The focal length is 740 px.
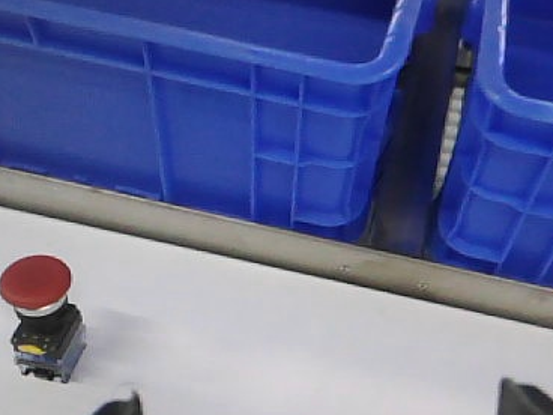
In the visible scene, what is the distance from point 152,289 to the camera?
20.17 inches

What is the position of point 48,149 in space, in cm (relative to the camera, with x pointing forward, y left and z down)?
(52.9, 15.9, -4.0)

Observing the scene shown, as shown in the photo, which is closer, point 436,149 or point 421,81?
point 436,149

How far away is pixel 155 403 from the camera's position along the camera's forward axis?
1.466ft

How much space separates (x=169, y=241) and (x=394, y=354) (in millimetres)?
185

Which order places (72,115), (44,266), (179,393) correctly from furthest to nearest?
(72,115) > (179,393) > (44,266)

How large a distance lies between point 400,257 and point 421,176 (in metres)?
0.076

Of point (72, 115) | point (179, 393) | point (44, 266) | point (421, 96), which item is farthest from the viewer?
point (421, 96)

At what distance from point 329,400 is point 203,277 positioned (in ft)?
0.426

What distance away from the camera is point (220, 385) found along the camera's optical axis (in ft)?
1.504

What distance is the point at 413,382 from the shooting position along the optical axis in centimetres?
46.8

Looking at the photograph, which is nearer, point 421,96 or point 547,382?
point 547,382

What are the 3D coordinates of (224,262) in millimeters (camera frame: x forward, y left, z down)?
(535, 37, 40)

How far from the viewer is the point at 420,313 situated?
1.672ft

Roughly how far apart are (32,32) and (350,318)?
0.878 feet

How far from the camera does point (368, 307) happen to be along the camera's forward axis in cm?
51.2

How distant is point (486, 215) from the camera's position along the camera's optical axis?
0.464 metres

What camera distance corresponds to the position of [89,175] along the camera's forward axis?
53.8 centimetres

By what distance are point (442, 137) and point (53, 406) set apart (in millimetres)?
337

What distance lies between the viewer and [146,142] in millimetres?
493

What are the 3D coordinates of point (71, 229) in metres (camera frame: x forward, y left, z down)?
(0.550, 0.150, 0.016)

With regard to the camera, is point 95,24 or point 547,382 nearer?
point 95,24

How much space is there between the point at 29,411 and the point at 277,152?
0.214 m
